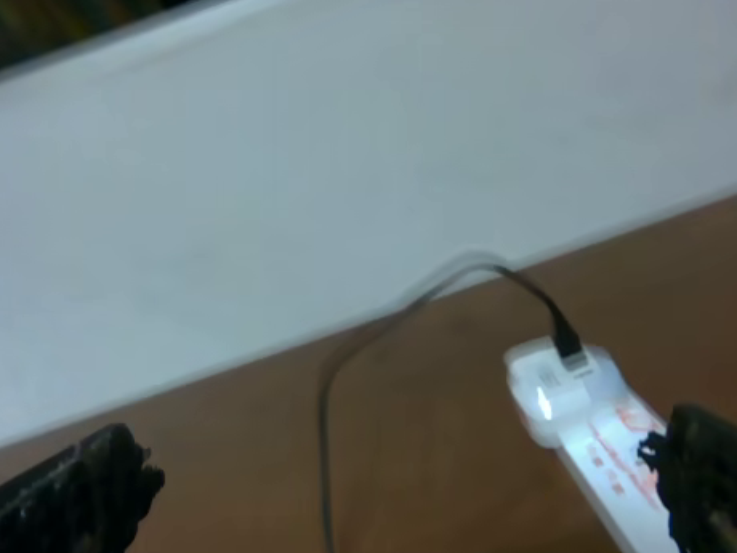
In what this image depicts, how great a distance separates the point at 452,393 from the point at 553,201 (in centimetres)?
27.9

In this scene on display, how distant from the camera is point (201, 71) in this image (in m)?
0.515

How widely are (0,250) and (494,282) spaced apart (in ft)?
1.774

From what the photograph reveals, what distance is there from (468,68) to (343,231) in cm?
21.9

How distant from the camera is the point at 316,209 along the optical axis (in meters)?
0.577

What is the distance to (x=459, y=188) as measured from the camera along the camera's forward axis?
583mm

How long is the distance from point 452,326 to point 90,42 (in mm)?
458

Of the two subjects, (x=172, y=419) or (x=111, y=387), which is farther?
(x=111, y=387)

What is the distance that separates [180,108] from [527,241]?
0.409 meters

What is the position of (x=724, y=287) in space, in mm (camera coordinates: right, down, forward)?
(322, 10, 455)

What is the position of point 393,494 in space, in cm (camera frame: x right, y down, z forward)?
(1.8, 15.6, 37.1)

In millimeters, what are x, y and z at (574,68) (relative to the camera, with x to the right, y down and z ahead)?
(220, -223, 545)

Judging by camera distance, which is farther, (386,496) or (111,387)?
(111,387)

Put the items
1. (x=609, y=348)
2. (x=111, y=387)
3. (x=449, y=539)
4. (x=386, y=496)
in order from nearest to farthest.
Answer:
(x=449, y=539), (x=386, y=496), (x=609, y=348), (x=111, y=387)

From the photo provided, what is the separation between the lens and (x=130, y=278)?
58.5 centimetres

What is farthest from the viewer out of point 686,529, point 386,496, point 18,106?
point 18,106

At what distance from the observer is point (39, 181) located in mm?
539

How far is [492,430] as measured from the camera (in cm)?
39.5

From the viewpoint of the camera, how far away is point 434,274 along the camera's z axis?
618 mm

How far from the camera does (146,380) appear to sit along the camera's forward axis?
0.632 m

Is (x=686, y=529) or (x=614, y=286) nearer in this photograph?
(x=686, y=529)

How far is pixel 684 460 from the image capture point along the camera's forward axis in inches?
3.25

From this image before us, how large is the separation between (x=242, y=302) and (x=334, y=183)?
6.86 inches
